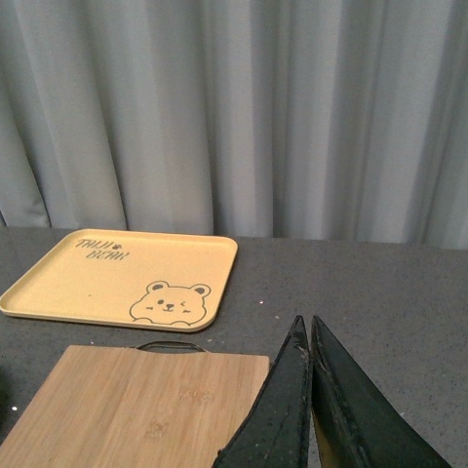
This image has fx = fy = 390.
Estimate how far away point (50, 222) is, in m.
0.75
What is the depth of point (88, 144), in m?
0.62
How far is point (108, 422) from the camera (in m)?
0.37
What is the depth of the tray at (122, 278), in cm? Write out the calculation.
Physical size ≈ 30.8 cm
Opposite edges: (31, 268), (225, 286)
Size in the image = sqrt((225 - 31)^2 + (286 - 268)^2) = 195 px
Distance = focal length * physical size / size in the image = 390 * 30.8 / 195 = 61.6 cm
